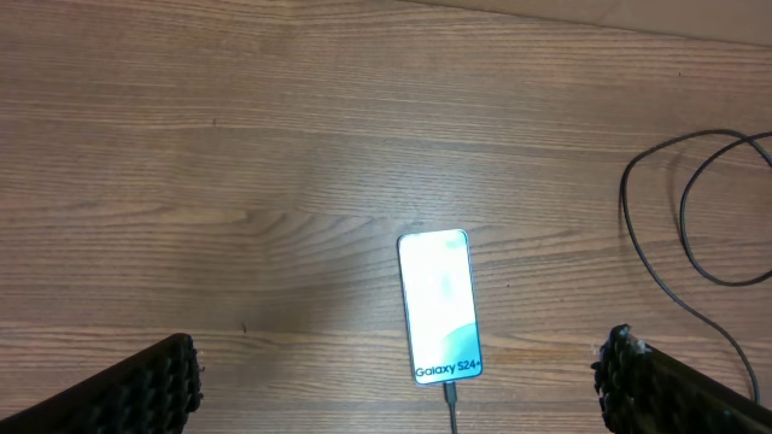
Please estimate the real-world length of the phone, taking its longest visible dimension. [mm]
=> 157
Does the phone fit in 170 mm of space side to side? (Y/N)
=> Y
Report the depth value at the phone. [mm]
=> 421
